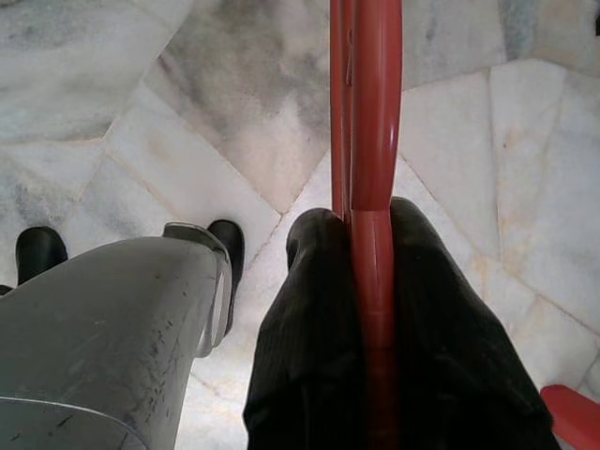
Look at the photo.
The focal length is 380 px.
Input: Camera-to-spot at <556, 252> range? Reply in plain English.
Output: It's about 69.9 centimetres away.
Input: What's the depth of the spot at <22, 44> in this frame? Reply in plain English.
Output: I'd say 58.5 centimetres.
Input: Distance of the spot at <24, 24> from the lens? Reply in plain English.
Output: Around 58.4 centimetres.
